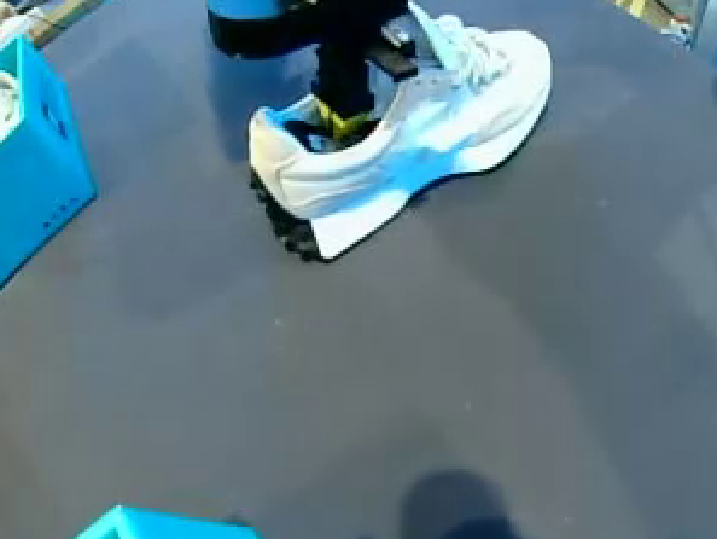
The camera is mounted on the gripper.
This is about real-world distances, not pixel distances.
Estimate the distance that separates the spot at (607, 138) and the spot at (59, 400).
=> 55 centimetres
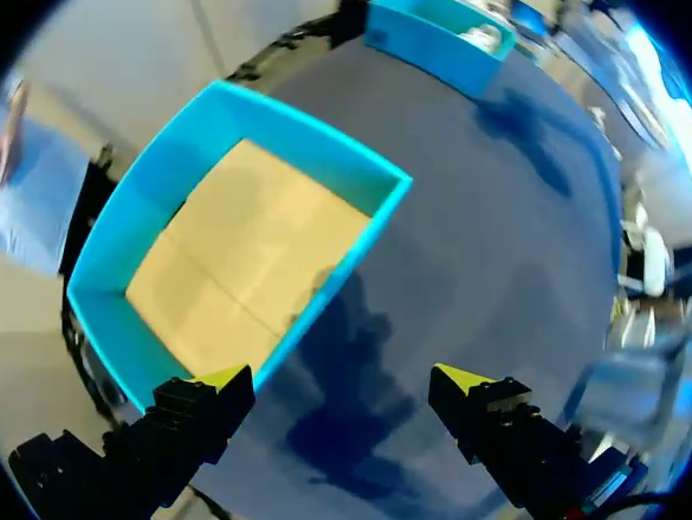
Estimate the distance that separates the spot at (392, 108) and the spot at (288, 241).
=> 32 centimetres
